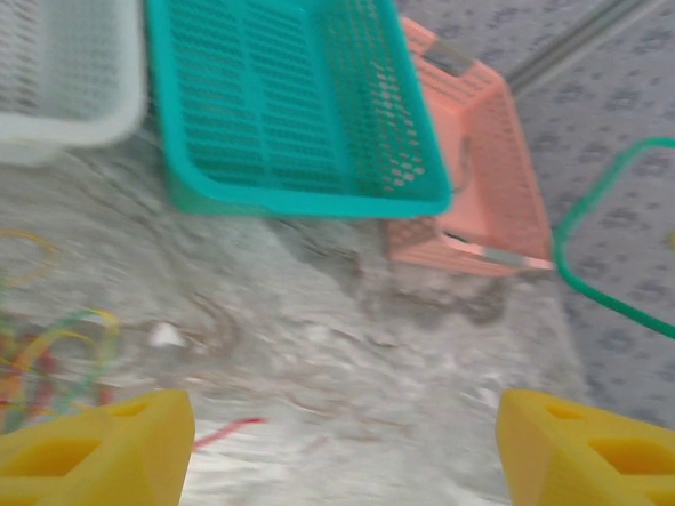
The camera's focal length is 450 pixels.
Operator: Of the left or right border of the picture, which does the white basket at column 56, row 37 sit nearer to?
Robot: left
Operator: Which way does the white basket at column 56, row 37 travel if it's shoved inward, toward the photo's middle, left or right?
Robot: right
